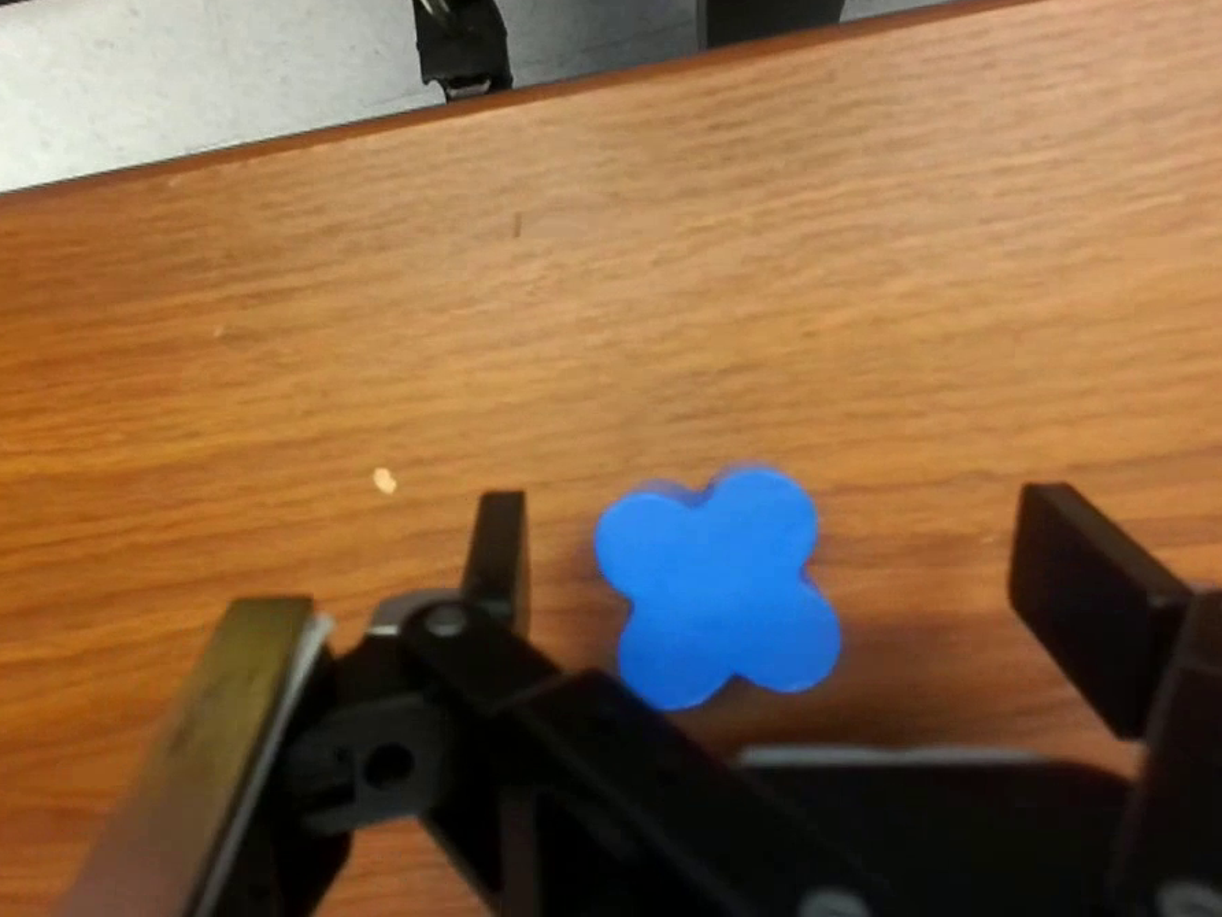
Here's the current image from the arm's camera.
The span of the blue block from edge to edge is 3 cm.
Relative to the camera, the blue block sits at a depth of 17 cm.
